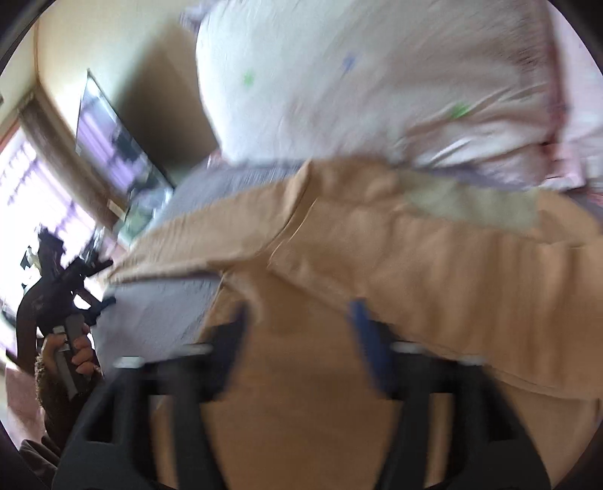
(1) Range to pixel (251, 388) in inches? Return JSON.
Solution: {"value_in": 6.2}
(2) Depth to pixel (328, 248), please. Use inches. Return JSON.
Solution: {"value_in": 8.3}
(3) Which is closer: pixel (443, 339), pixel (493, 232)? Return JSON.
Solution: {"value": "pixel (443, 339)"}
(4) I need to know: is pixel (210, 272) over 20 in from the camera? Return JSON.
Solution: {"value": false}
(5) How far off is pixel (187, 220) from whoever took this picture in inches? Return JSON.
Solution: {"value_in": 13.9}
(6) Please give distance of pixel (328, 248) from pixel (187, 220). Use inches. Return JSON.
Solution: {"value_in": 10.4}
